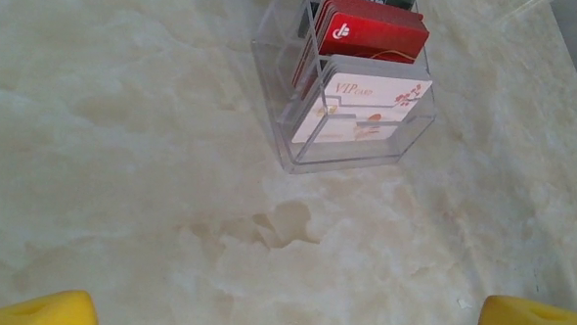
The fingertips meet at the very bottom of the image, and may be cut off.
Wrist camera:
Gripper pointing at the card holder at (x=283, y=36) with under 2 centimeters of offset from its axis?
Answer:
no
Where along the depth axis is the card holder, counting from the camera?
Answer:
24.4 centimeters
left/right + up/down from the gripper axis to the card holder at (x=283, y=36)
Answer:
left by 0.3 centimeters, up by 4.2 centimeters
